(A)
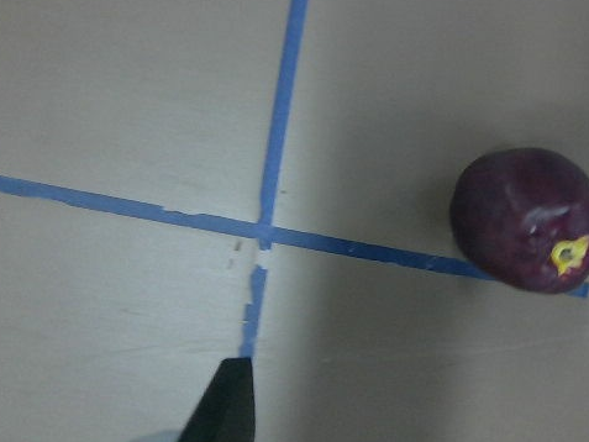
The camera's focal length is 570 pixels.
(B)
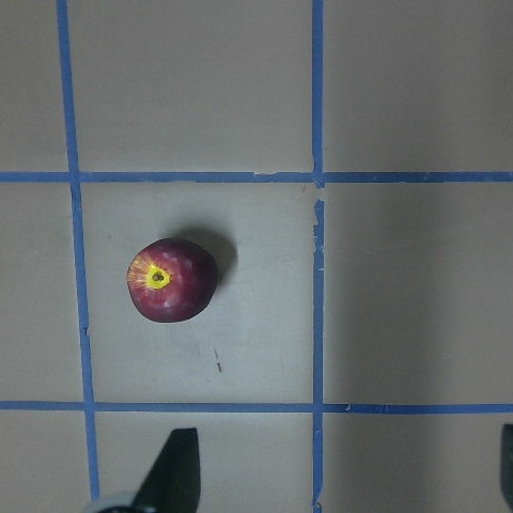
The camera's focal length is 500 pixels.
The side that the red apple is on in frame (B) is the left.
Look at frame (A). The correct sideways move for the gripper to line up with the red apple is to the right.
